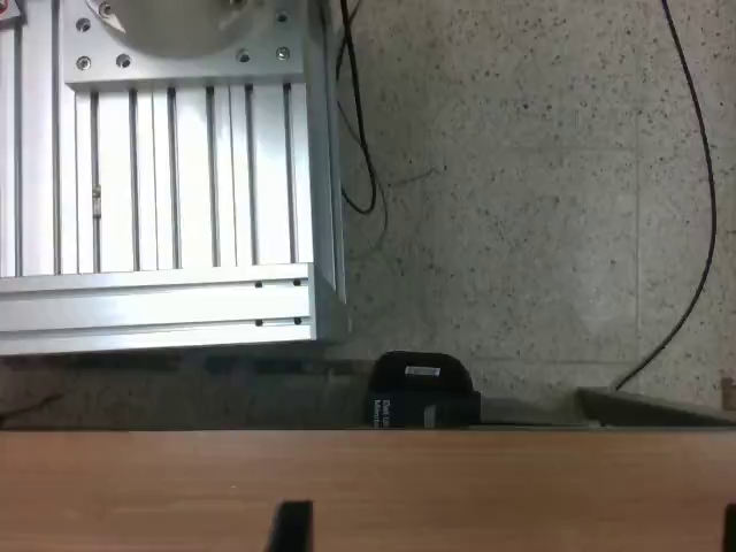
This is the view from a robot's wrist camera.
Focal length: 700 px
Prompt: What is the distance between the camera and point (258, 147) in millimetres?
Response: 546 mm

Prompt: How much distance lies between point (384, 399) and point (258, 73), point to point in millimetres?
Response: 474 mm

Prompt: what is distance between point (240, 480) and point (258, 147)
Report lengths in millimetres.
Response: 272 mm

Prompt: Report the point-to-point distance between point (186, 108) and point (214, 305). Report lengths in millimetres.
Response: 155 mm

Prompt: Do you think point (384, 399) or point (186, 108) is closer to the camera?
Response: point (186, 108)

Prompt: Tell me how far into the scene point (240, 480) sits, measured from the camera. Report lengths in millimetres.
Response: 585 mm

Prompt: what is distance of point (258, 73) to the camera
Report lengths in millimetres.
Response: 538 mm

